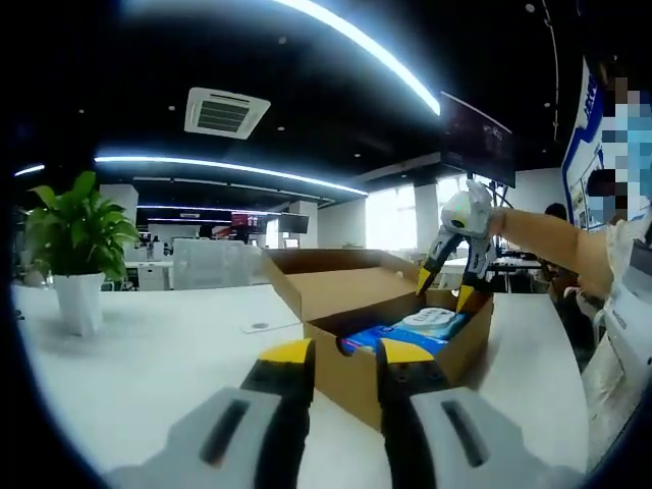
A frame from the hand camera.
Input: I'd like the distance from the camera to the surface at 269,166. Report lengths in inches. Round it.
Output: about 158 inches
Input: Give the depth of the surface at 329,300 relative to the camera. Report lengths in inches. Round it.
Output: about 12 inches
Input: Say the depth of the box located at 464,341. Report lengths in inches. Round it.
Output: about 8 inches
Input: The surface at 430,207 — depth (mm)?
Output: about 4541 millimetres
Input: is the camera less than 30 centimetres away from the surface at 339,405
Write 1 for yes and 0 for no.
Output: 1
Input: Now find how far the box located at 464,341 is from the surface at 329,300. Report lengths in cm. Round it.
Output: about 19 centimetres
